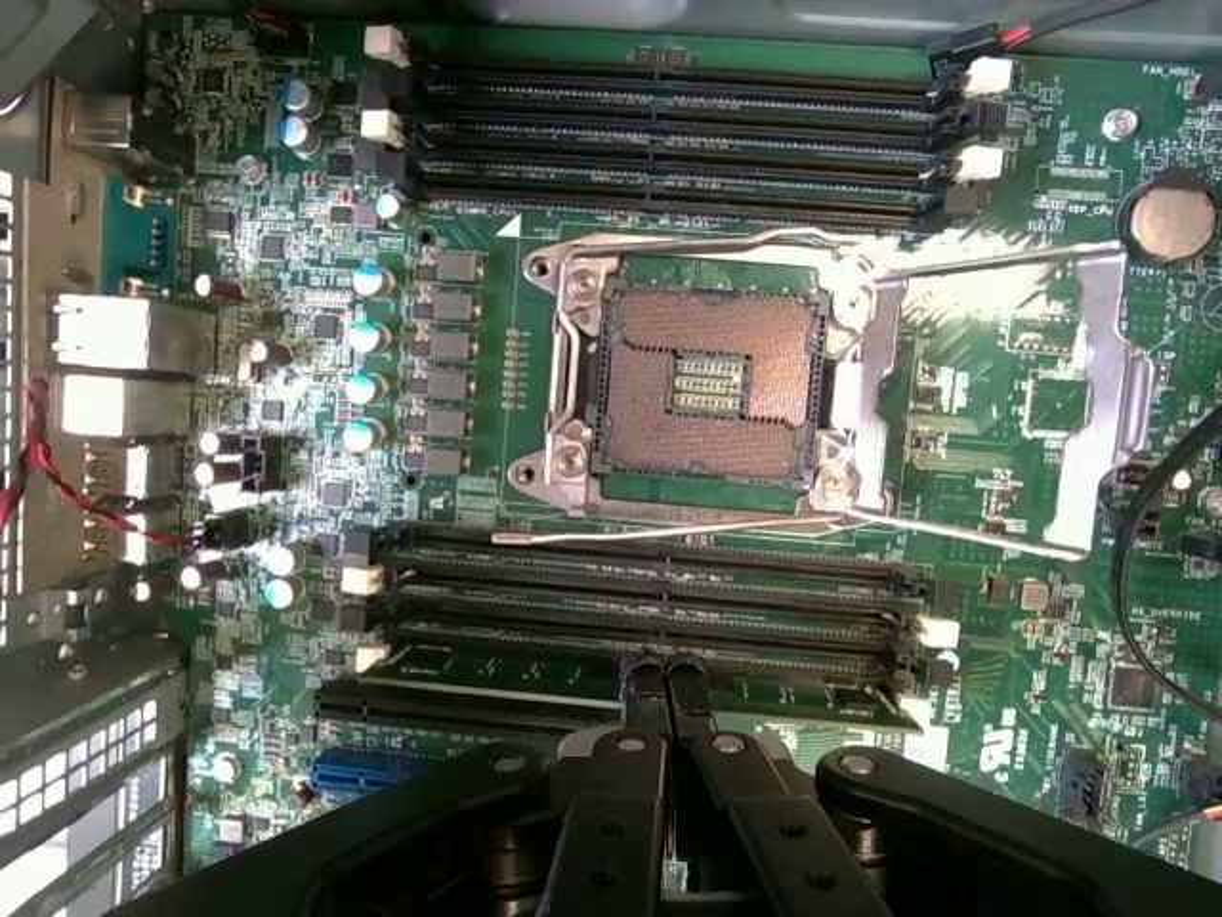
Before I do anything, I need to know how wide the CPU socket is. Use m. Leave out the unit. 0.060
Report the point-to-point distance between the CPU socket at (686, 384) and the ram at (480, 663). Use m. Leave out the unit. 0.091
